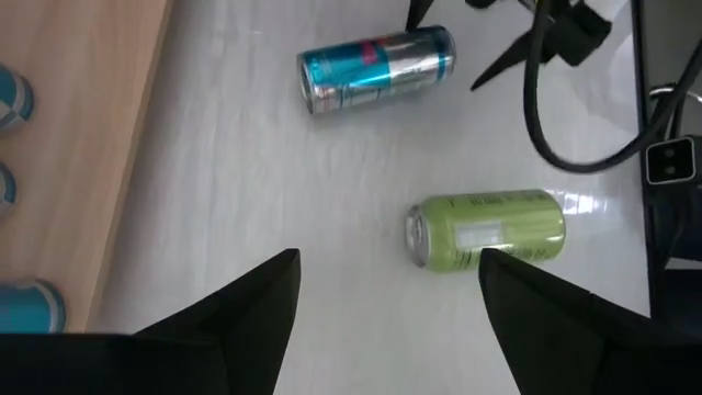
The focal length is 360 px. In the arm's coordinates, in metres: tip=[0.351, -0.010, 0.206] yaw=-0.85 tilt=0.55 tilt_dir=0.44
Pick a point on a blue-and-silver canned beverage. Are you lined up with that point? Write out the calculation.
Blue-and-silver canned beverage: pixel (357, 71)
Spot straight below the gripper: (326, 265)
Gap right in the image: about 0.016 m
Gap up in the image: about 0.151 m
Image right, in the arm's axes = (cos(yaw), sin(yaw)) = (cos(-0.85), sin(-0.85)) = (0.660, -0.751)
Image up, in the arm's axes = (-sin(yaw), cos(yaw)) = (0.751, 0.660)
Move = gap right * image right + gap up * image up = 0.016 * (0.660, -0.751) + 0.151 * (0.751, 0.660) = (0.124, 0.088) m
Target = tip + move = (0.351, -0.010) + (0.124, 0.088) = (0.475, 0.078) m
Distance to move = sqrt(0.124^2 + 0.088^2) = 0.152 m
Lined up (within 0.02 m)? 0.152 >= 0.02, so no
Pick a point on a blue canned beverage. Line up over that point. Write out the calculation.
Blue canned beverage: pixel (15, 89)
Spot straight below the gripper: (326, 265)
Gap right in the image: about -0.212 m
Gap up in the image: about 0.113 m
Image right, in the arm's axes = (cos(yaw), sin(yaw)) = (cos(-0.85), sin(-0.85)) = (0.660, -0.751)
Image up, in the arm's axes = (-sin(yaw), cos(yaw)) = (0.751, 0.660)
Move = gap right * image right + gap up * image up = -0.212 * (0.660, -0.751) + 0.113 * (0.751, 0.660) = (-0.055, 0.234) m
Target = tip + move = (0.351, -0.010) + (-0.055, 0.234) = (0.296, 0.224) m
Distance to move = sqrt((-0.055)^2 + 0.234^2) = 0.240 m
Lined up already (within 0.02 m)? 0.240 >= 0.02, so no
